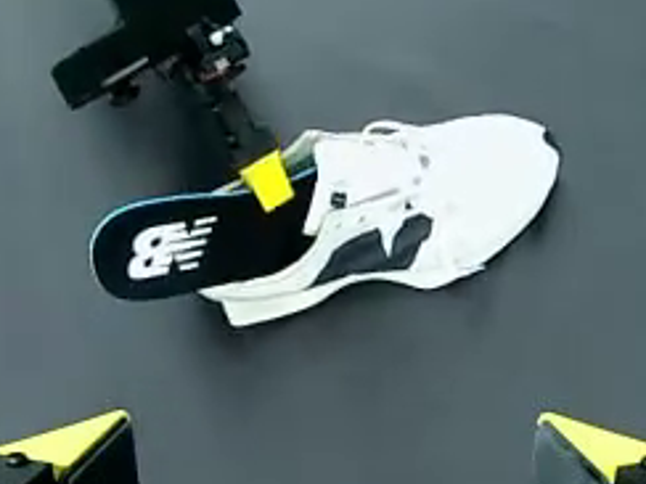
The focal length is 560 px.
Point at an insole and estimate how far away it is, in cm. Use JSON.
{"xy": [186, 244], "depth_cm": 33.8}
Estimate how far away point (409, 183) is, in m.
0.371
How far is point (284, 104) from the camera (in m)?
0.503
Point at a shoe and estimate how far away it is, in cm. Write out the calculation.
Pixel: (416, 207)
Edges: (362, 133), (391, 281)
Size in the image = sqrt((391 - 362)^2 + (281 - 133)^2) = 151 px
Actual size ≈ 10.7 cm
Distance = focal length * actual size / size in the image = 560 * 10.7 / 151 = 39.7 cm
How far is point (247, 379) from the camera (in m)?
0.416
